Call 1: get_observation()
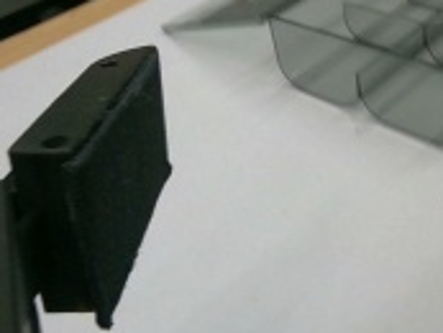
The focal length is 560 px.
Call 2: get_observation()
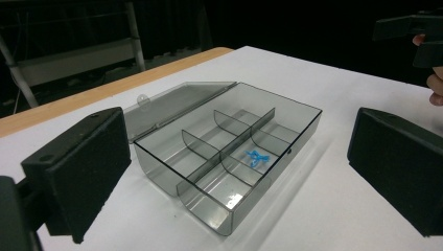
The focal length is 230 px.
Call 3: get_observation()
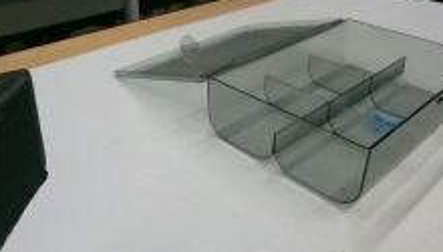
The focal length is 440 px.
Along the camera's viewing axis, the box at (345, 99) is 32.8 cm out.
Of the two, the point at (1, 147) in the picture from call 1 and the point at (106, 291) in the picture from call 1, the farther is the point at (1, 147) in the picture from call 1.
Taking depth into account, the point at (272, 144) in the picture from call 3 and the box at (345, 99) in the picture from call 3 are 8.5 cm apart.
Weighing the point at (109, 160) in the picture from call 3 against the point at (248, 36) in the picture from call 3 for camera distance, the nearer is the point at (109, 160) in the picture from call 3.
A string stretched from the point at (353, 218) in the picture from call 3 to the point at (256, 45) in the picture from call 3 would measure 24.8 cm.
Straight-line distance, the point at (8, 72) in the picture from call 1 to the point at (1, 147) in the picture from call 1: 10.0 cm.
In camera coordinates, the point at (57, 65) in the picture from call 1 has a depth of 42.0 cm.
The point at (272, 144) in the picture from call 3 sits 27.7 cm from the camera.
